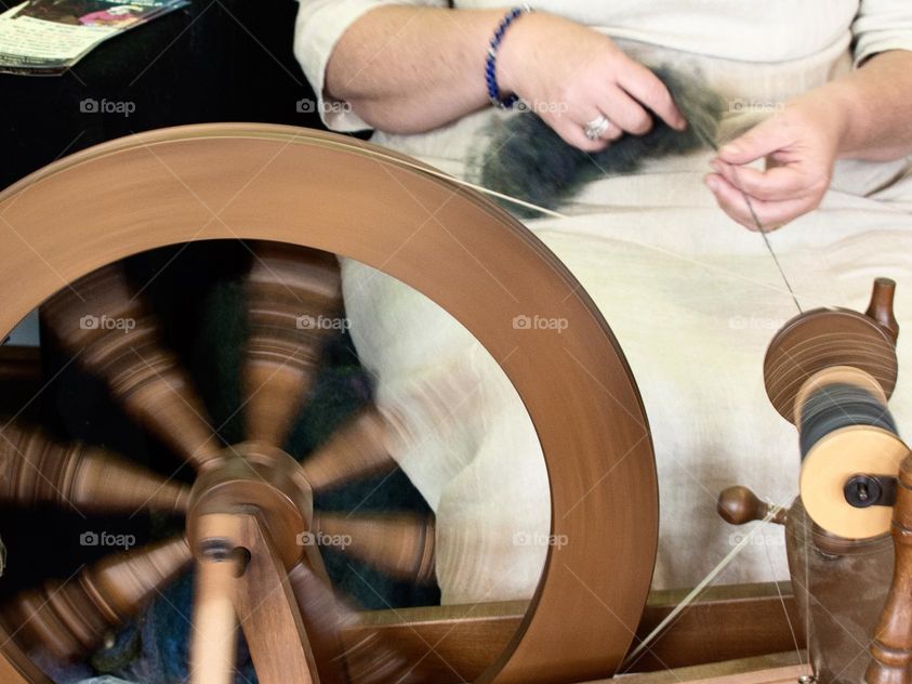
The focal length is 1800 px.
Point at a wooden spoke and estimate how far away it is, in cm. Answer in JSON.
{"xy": [131, 360], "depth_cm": 124.5}
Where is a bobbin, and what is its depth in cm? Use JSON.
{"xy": [841, 411], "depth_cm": 109.1}
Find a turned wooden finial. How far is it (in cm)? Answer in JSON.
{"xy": [909, 558], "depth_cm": 107.8}
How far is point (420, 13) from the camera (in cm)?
142.6
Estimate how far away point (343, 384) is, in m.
1.365
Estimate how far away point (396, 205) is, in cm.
110.6
